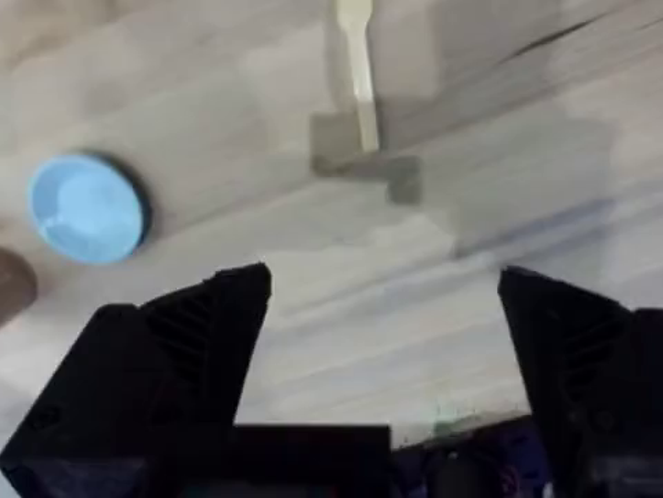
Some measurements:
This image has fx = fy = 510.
- Across, is the light-blue plate bigger than 10 centimetres?
- no
